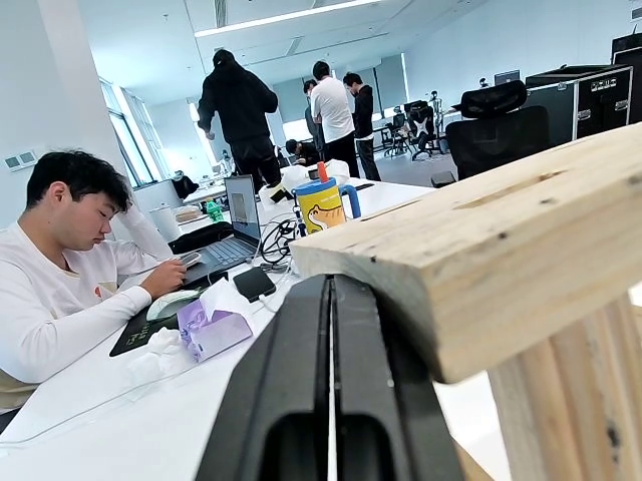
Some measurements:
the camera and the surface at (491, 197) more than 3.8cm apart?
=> Yes.
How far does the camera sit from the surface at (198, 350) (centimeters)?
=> 49.8cm.
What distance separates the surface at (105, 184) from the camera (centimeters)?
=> Roughly 83.2cm.
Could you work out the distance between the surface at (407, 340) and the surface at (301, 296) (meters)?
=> I'd say 0.029m.
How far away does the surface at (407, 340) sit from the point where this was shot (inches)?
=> Maybe 2.8in.
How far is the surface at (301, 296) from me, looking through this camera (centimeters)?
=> Around 8.1cm.
